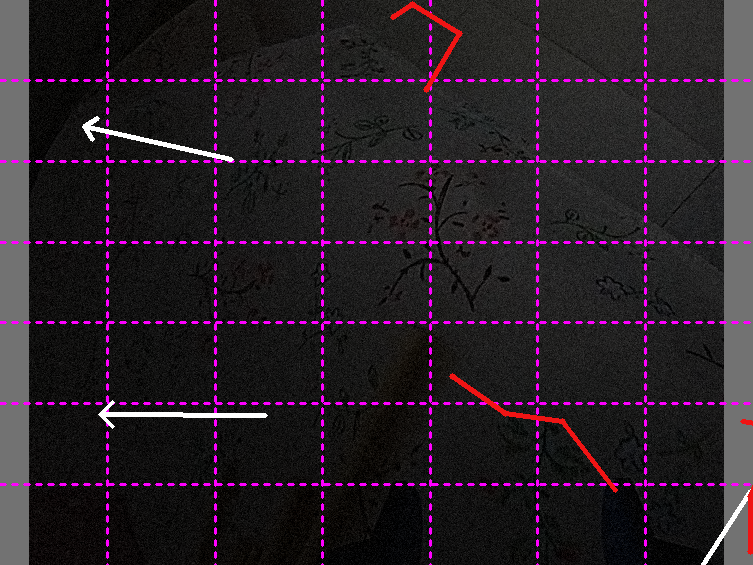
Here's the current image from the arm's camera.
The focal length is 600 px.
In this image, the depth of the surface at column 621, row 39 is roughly 445 millimeters.
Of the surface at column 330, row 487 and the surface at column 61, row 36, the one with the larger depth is the surface at column 61, row 36.
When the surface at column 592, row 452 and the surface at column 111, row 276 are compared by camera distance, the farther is the surface at column 111, row 276.
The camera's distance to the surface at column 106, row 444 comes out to 313 millimeters.
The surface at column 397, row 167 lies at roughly 209 millimeters from the camera.
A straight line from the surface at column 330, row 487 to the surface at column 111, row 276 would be 213 millimeters long.
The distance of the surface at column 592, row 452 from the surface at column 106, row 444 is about 275 millimeters.
